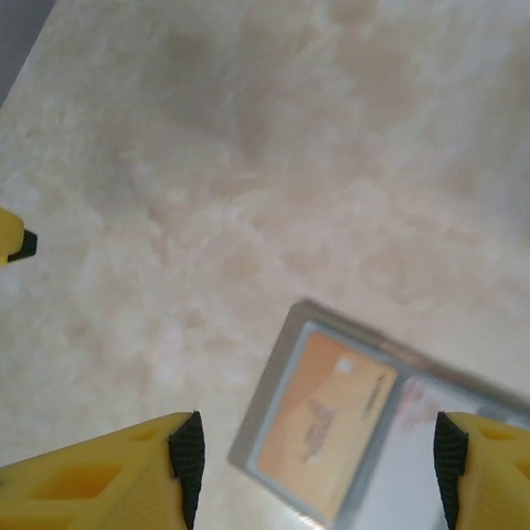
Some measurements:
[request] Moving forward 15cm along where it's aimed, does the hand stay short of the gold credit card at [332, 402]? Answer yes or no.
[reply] no
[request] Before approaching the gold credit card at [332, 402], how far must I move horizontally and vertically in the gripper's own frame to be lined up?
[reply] right 0.8cm / down 9.5cm
